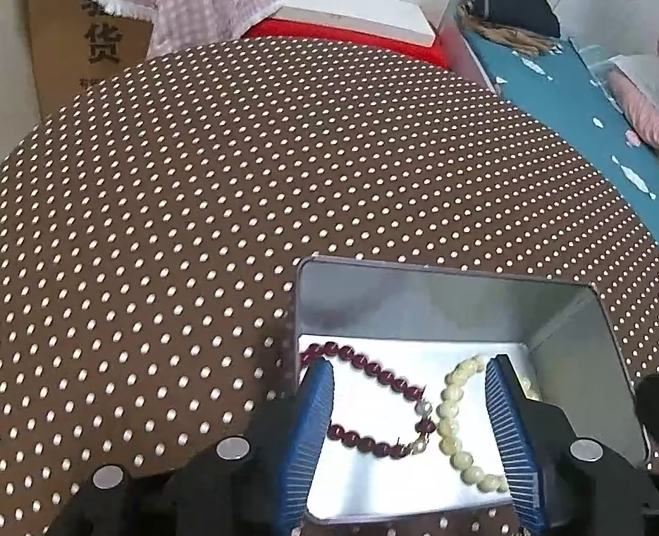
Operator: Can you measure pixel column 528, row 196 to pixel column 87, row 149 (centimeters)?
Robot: My estimate is 34.4 centimeters.
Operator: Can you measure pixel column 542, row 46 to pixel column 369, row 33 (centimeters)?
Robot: My estimate is 62.3 centimeters.
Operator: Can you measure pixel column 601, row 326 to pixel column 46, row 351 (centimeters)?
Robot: My estimate is 27.5 centimeters.
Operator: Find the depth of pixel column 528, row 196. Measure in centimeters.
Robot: Close to 32.9 centimeters.
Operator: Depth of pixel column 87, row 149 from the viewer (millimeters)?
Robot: Its depth is about 264 millimeters.
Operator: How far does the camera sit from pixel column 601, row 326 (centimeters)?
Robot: It's about 17.7 centimeters away.
